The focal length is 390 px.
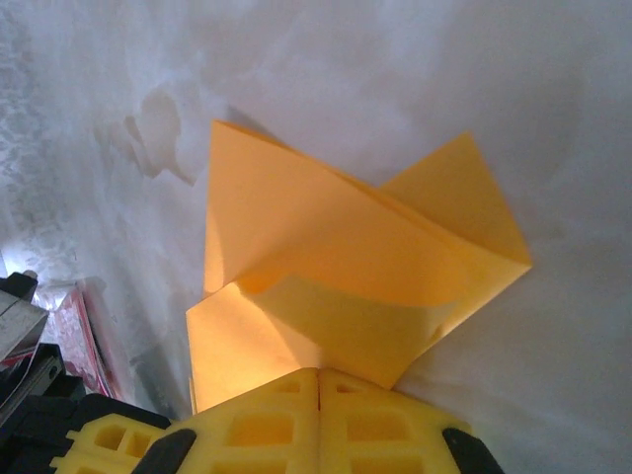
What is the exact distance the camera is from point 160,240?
14.1 centimetres

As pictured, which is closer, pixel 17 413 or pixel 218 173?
pixel 218 173

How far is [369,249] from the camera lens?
3.02 inches

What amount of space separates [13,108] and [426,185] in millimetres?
305

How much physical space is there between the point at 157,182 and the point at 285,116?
0.069m

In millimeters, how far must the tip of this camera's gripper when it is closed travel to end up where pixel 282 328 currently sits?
18

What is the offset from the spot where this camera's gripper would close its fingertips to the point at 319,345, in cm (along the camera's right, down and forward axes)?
(0.0, -1.0, 0.0)

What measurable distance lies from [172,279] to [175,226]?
0.078ft

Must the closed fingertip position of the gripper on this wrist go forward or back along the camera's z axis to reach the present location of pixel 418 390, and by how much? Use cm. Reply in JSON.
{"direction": "back", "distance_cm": 1.9}

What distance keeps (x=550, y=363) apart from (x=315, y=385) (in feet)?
0.142

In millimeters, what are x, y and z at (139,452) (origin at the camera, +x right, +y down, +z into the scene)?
(-74, 89, 161)

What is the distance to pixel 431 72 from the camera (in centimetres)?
5.7

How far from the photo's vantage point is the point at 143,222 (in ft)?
0.486

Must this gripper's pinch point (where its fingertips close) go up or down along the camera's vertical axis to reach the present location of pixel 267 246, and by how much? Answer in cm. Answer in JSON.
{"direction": "up", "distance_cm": 3.4}

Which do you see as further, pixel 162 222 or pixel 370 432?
pixel 162 222

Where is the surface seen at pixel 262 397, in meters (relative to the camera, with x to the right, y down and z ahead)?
(-0.010, 0.030, 0.075)

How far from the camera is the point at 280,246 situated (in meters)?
0.095

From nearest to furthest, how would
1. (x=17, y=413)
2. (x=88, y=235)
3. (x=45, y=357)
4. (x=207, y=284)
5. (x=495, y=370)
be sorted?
(x=495, y=370), (x=207, y=284), (x=17, y=413), (x=45, y=357), (x=88, y=235)

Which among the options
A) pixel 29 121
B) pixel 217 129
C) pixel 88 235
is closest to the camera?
pixel 217 129

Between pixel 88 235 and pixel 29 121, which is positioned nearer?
pixel 88 235

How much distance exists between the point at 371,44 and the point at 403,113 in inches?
0.49

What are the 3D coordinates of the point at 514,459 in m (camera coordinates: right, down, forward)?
(0.033, 0.036, 0.064)

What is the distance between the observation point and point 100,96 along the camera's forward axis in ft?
0.485

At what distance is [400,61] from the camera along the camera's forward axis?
60 mm

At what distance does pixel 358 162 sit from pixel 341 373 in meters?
0.046

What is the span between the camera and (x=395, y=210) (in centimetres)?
6.9

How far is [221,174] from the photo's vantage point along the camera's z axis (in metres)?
0.102
